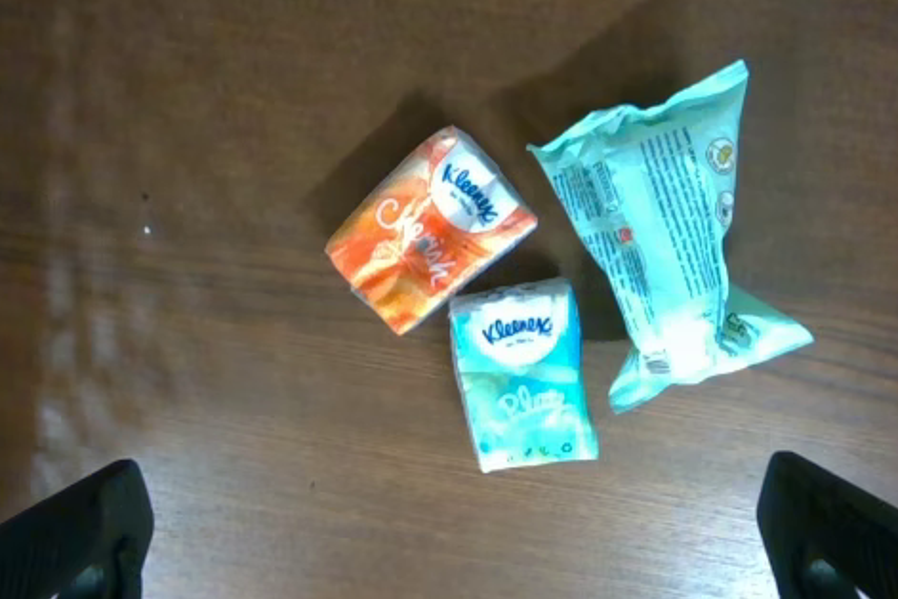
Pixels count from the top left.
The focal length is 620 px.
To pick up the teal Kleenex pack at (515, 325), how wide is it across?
~5.0 cm
